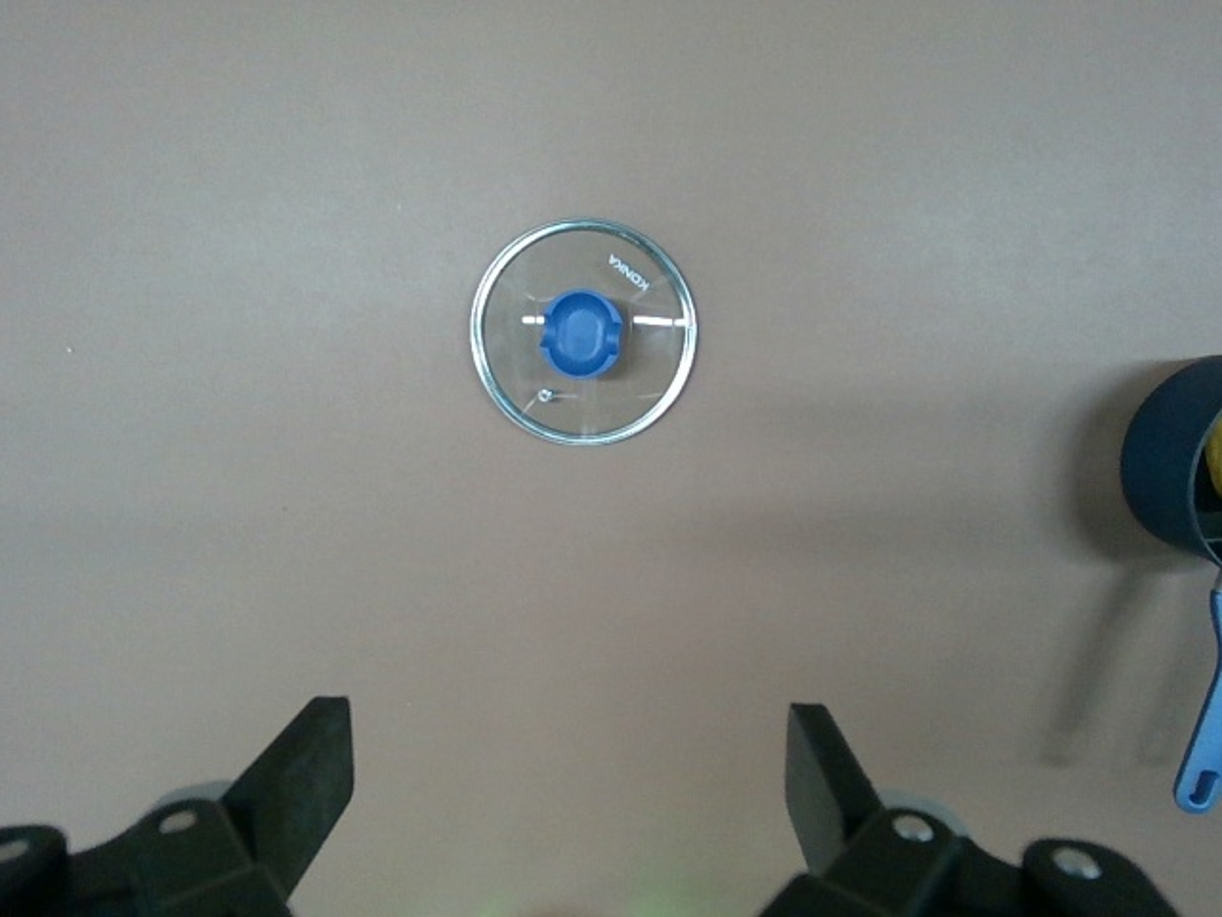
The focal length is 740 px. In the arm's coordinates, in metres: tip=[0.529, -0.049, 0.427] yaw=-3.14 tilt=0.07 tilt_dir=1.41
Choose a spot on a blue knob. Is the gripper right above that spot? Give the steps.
Blue knob: pixel (583, 325)
Where the gripper would land: (610, 462)
Error right in the picture ≈ -0.015 m
Error up in the picture ≈ 0.106 m
Picture right, in the arm's axes = (cos(yaw), sin(yaw)) = (cos(-3.14), sin(-3.14)) = (-1.000, -0.002)
Picture up, in the arm's axes = (-sin(yaw), cos(yaw)) = (0.002, -1.000)
Move = error right × picture right + error up × picture up = -0.015 × (-1.000, -0.002) + 0.106 × (0.002, -1.000) = (0.015, -0.106) m
New position = tip + move = (0.529, -0.049) + (0.015, -0.106) = (0.544, -0.155) m
Length of the move = √(0.015² + (-0.106)²) = 0.107 m
Lined up (within 0.02 m)? 0.107 ≥ 0.02, so no
